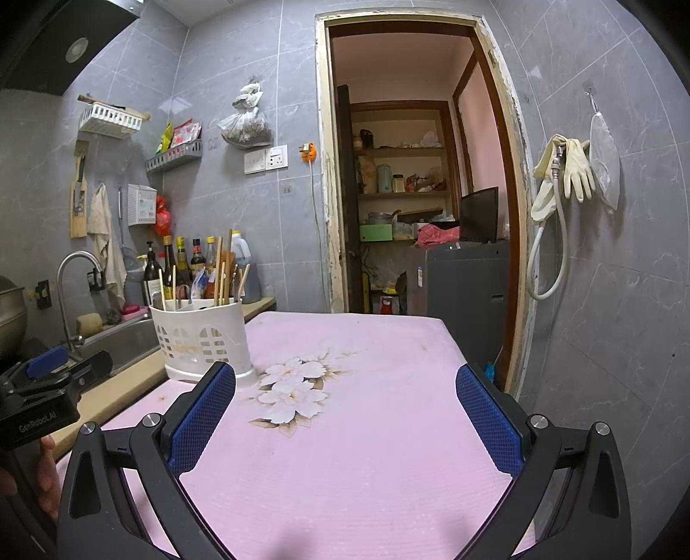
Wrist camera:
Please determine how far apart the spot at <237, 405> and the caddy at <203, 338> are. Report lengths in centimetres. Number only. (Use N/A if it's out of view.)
10.8

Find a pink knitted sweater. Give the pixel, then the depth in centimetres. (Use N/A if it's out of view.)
N/A

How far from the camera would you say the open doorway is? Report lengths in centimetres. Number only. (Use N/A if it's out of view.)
197.6

